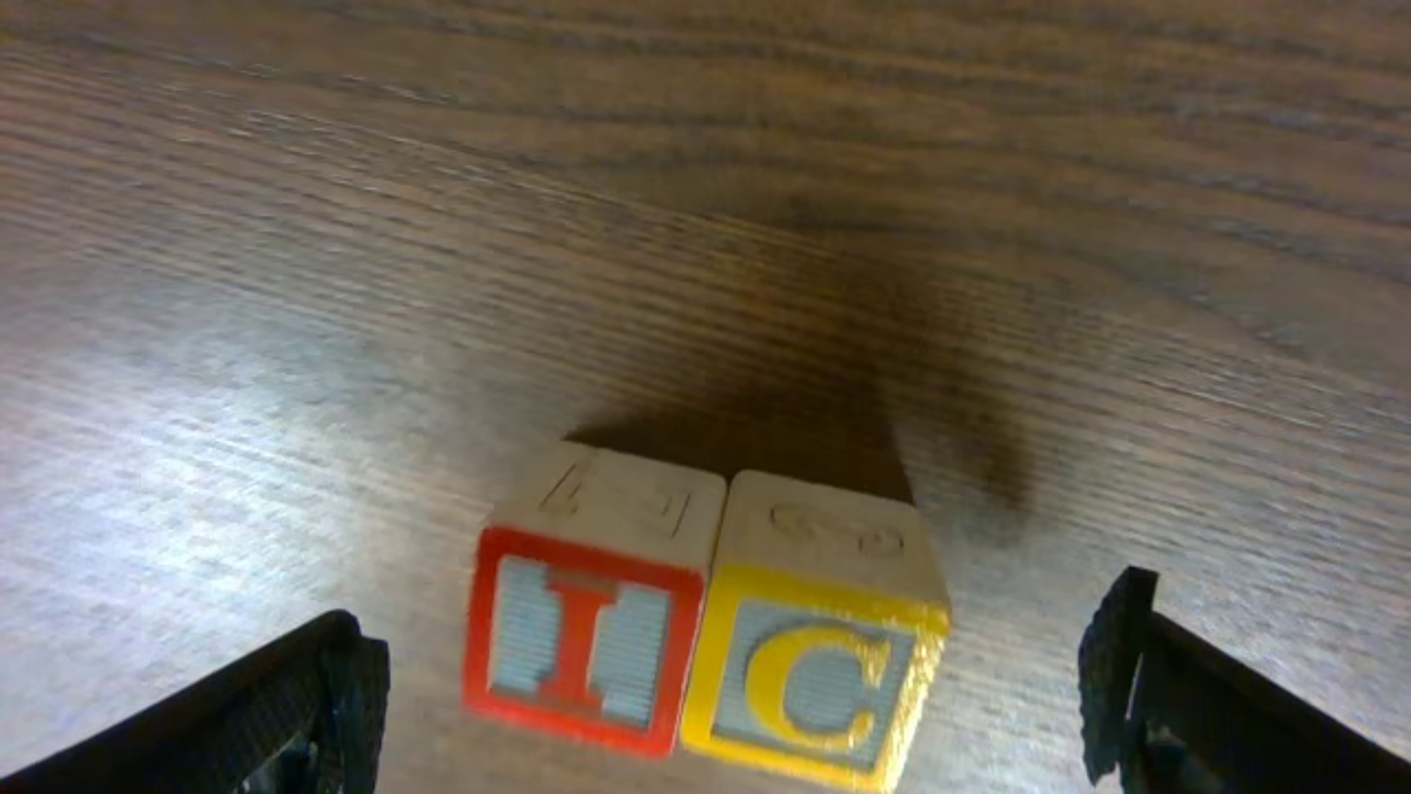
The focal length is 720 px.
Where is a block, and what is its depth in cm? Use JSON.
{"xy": [825, 627], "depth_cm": 8.7}
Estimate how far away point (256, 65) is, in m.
0.106
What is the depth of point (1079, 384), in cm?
10.4
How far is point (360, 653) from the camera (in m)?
0.089
